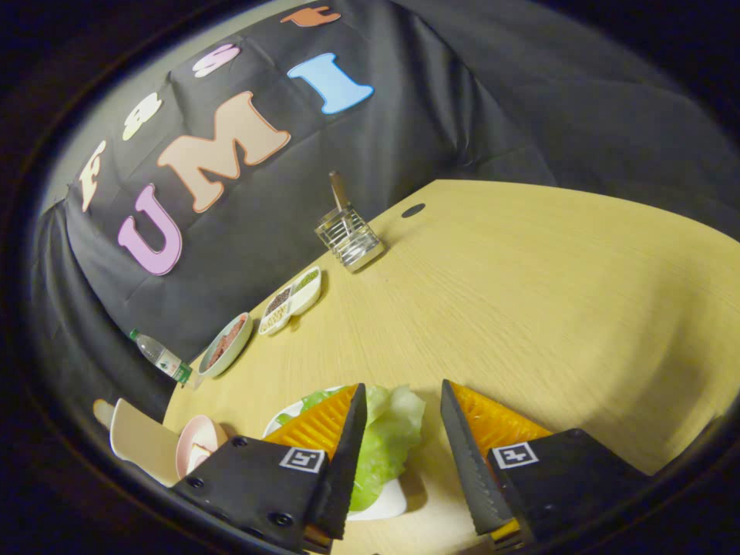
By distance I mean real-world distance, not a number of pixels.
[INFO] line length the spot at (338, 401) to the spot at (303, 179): 28.7 inches
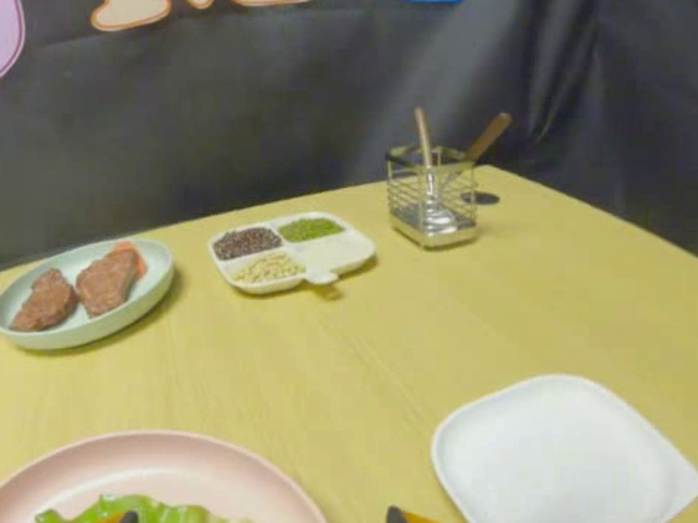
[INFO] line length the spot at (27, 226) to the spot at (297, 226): 18.5 inches
